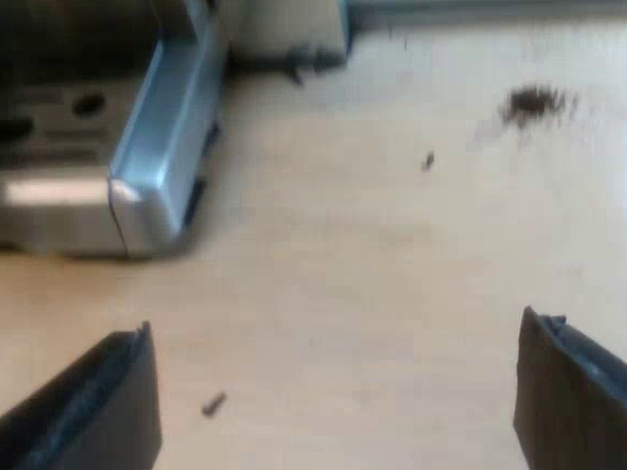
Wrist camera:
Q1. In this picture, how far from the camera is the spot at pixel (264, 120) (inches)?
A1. 17.1 inches

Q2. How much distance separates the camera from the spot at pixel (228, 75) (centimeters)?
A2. 46.5 centimeters

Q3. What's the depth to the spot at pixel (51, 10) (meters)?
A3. 0.405 meters

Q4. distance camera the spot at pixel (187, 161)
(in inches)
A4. 14.6 inches

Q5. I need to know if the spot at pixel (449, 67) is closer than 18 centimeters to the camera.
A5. No

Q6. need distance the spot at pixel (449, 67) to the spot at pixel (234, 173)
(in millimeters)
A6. 158 millimeters

